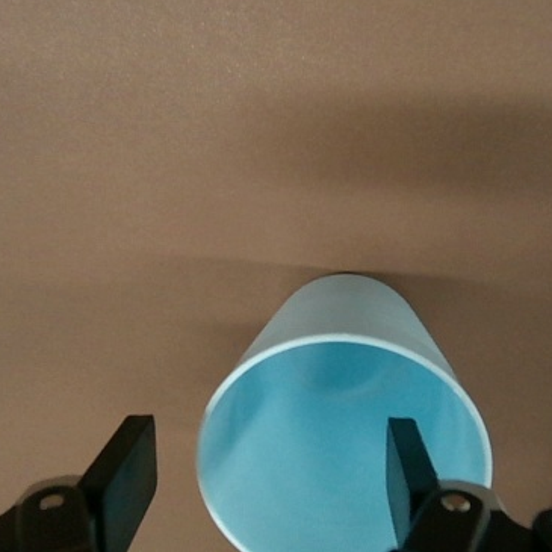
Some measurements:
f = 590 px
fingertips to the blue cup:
27 mm to the right, 10 mm up, 71 mm forward
